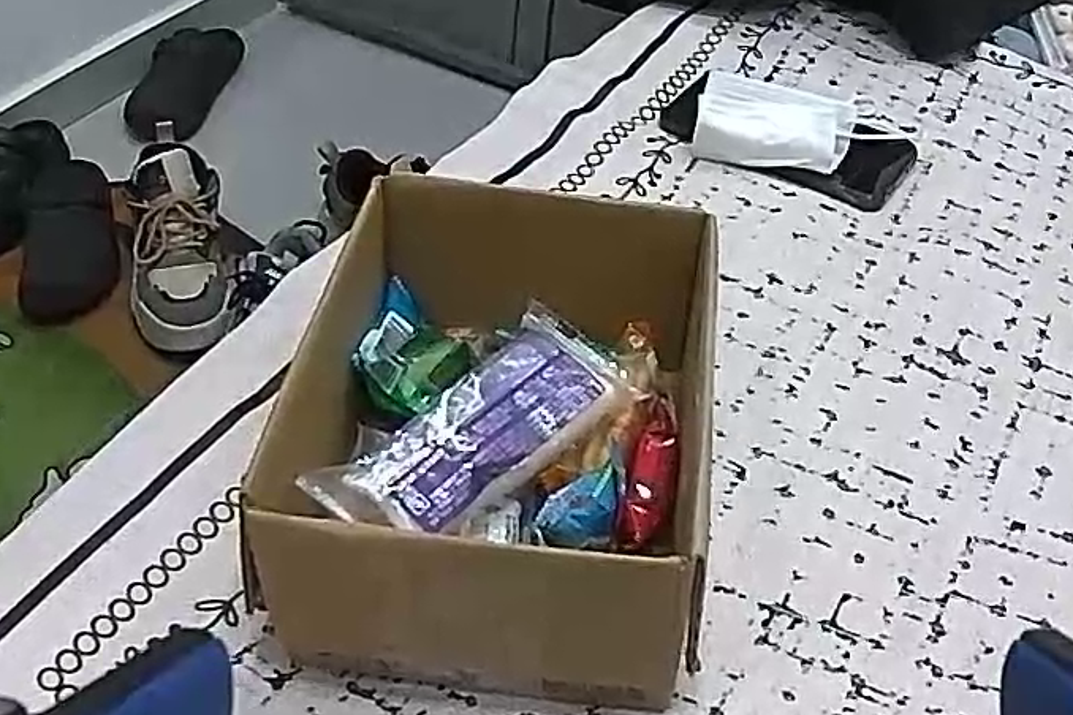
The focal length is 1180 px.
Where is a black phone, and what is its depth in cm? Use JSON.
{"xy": [868, 176], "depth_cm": 72.0}
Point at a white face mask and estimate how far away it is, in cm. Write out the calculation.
Location: (744, 119)
Endpoints: (699, 111), (848, 145)
Size in pixels = sqrt((848 - 699)^2 + (145 - 111)^2) = 153 px
Physical size ≈ 9.5 cm
Distance from the camera = focal length * physical size / size in pixels = 1180 * 9.5 / 153 = 73.3 cm
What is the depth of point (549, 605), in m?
0.390
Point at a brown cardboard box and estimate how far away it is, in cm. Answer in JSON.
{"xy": [568, 627], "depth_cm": 39.8}
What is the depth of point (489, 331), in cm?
57.0
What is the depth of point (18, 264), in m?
1.269
